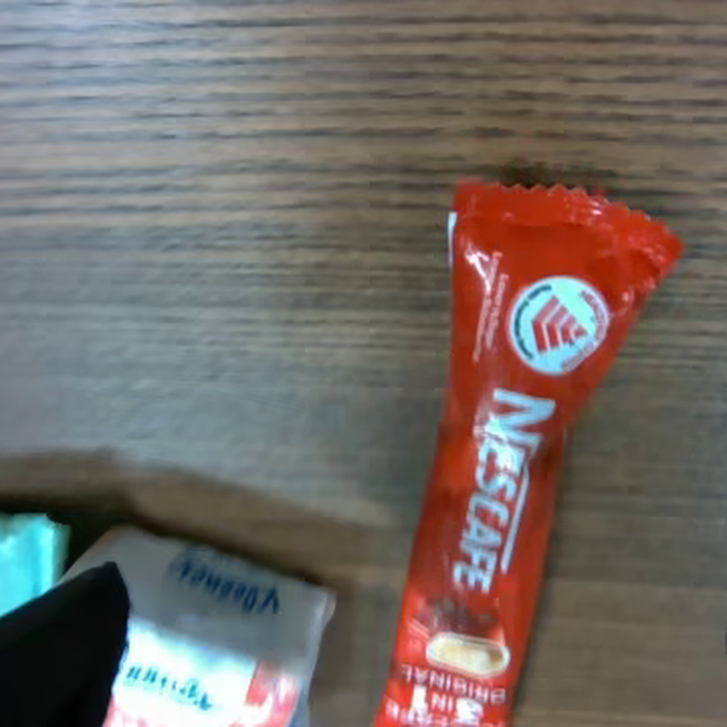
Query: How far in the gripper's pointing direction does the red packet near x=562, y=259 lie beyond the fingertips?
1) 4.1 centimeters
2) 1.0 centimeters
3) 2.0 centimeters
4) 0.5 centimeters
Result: 3) 2.0 centimeters
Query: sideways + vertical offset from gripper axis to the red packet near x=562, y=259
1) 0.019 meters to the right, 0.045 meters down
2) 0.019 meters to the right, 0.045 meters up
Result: 2) 0.019 meters to the right, 0.045 meters up
